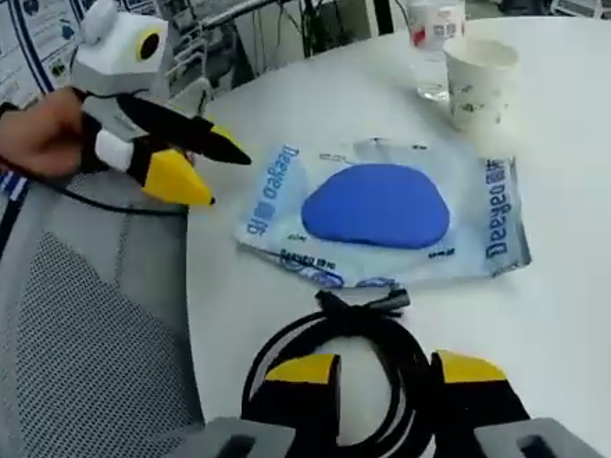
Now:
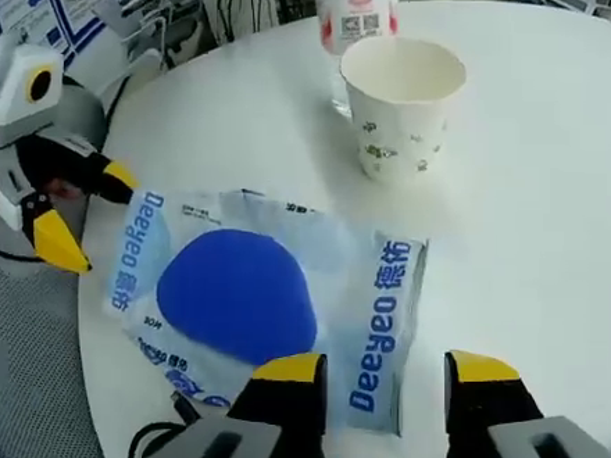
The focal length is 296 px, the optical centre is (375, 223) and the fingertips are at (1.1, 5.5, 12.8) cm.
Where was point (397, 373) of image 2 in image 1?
[517, 222]
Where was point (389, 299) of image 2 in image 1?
[499, 186]
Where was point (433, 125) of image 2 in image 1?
[506, 86]
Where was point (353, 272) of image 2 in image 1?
[468, 180]
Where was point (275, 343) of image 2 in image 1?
[421, 228]
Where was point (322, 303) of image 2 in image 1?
[451, 199]
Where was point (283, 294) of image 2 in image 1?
[420, 198]
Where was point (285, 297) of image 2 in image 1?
[422, 200]
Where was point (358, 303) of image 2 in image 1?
[477, 195]
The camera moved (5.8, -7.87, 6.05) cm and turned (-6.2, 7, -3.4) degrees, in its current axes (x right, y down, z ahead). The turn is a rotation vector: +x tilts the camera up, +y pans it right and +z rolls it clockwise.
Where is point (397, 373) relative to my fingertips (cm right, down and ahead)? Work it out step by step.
Same point in image 1: (517, 222)
Lens distortion: too large to triangulate
Estimated depth: about 11.7 cm
Right of the camera: about 0.9 cm
Down from the camera: about 6.6 cm
From the fingertips = (right, down, depth) - fingertips = (0.9, 6.6, 11.7) - (1.1, 5.5, 12.8) = (-0.2, 1.1, -1.1) cm
Between the fingers? maybe
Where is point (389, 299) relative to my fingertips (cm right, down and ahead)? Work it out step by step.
Same point in image 1: (499, 186)
Lens distortion: small
Corrected for the turn = (499, 186) rotated by (6.2, -7, 3.4) degrees = (463, 161)
Shift in y = 161 - 299 = -138 px
Pixels from centre = 161 - 223 = -62 px
Depth = (focal length * move down - pixels from centre * move ahead) / shift = (296 * (-7.87) - (-62) * 6.05) / (-138) = (-2329.52 - (-375.1)) / (-138) = -1954.42 / (-138) = 14.2 cm
Right of the camera = (x - centre x) * depth / focal length = (389 - 375) * 14.2 / 296 = 0.7 cm
Down from the camera = (y - centre y) * depth / focal length = (299 - 223) * 14.2 / 296 = 3.6 cm
From the fingertips = (right, down, depth) - fingertips = (0.7, 3.6, 14.2) - (1.1, 5.5, 12.8) = (-0.4, -1.9, 1.4) cm
Between the fingers? no
